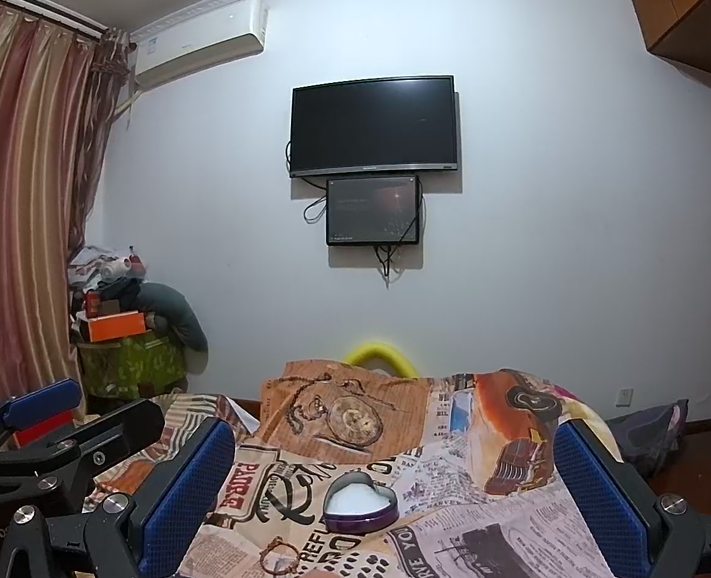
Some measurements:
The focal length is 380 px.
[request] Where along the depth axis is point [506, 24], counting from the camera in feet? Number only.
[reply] 5
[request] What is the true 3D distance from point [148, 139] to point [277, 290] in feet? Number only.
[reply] 4
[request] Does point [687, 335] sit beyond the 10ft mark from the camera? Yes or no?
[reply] No
